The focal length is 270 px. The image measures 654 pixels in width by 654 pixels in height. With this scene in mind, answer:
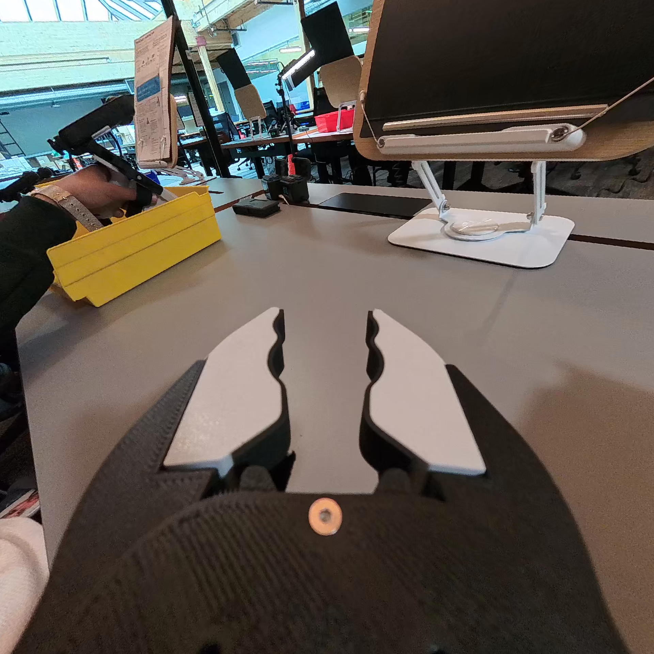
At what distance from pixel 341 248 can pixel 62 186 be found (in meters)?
0.42

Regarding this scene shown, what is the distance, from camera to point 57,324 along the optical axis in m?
0.41

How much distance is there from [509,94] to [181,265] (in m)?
0.52

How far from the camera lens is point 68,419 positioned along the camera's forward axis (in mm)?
264

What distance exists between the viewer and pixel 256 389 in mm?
82

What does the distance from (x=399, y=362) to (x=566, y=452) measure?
0.544ft

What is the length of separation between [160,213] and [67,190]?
0.12 meters

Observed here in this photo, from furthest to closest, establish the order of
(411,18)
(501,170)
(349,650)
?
(501,170) > (411,18) > (349,650)

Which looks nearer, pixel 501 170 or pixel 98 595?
pixel 98 595

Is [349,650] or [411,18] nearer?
[349,650]

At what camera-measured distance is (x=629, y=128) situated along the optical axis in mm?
216

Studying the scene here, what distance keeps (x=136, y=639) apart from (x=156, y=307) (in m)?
0.44

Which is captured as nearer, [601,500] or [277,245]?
[601,500]

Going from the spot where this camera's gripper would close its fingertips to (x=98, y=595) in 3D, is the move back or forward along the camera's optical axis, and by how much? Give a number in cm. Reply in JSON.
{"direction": "back", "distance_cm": 10.5}

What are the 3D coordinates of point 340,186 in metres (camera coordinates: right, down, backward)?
(0.039, -0.395, -0.770)

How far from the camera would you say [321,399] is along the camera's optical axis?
23.7 centimetres

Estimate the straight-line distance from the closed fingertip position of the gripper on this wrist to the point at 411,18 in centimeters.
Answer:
38.5

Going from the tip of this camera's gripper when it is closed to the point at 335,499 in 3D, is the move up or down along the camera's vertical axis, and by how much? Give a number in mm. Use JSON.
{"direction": "down", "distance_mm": 40}

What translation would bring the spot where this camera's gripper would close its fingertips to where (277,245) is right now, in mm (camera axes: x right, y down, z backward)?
(-93, -148, -373)

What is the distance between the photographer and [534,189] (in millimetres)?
321

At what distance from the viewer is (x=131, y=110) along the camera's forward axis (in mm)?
426

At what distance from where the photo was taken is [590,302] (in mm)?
272

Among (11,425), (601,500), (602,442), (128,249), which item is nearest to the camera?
(601,500)

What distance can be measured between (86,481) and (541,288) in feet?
1.51

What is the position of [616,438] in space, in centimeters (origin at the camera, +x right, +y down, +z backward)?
(18.6, 7.1, -17.6)

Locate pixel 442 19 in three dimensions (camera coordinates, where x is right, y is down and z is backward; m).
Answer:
(0.120, -0.321, -0.286)

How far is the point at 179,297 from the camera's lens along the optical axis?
419 millimetres
